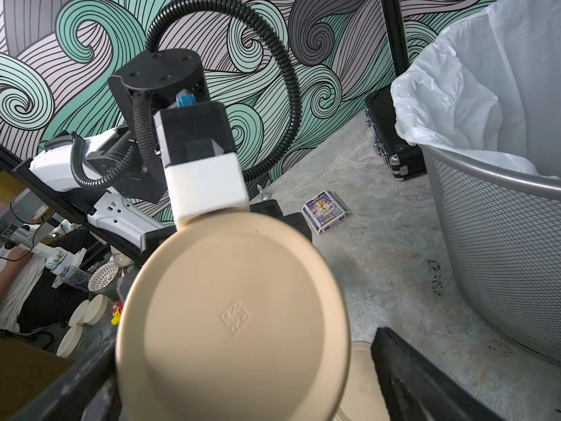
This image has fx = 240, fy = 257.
### In gripper coordinates, how is the tan lid located at (362, 404) offset from the fingertips?
A. 0.111 metres to the left, then 0.183 metres down, then 0.069 metres forward
B. 0.111 metres to the right, then 0.183 metres up, then 0.069 metres forward
C. 0.111 metres to the right, then 0.183 metres down, then 0.069 metres forward
D. 0.111 metres to the left, then 0.183 metres up, then 0.069 metres forward
C

